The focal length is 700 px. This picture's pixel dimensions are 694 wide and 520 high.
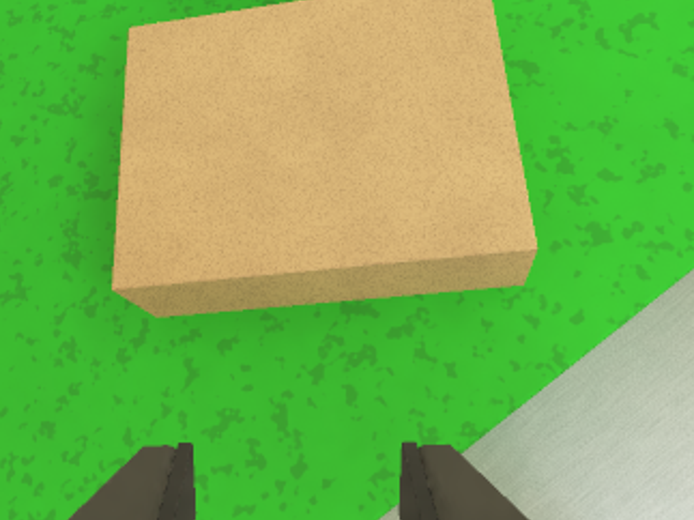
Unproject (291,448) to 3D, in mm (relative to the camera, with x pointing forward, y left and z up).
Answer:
(395, 31, -102)

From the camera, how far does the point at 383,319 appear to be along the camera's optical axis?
410 mm

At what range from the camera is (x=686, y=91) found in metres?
0.43

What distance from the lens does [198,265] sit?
1.190 ft

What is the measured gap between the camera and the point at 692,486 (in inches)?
41.15

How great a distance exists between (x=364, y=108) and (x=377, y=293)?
10.4 cm

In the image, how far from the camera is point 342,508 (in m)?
0.38

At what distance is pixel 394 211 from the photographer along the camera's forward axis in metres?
0.36

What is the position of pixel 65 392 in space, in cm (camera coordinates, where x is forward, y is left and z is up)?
(42.0, 16.9, -7.9)

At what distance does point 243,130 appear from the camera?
38.4 centimetres

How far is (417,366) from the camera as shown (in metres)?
0.40
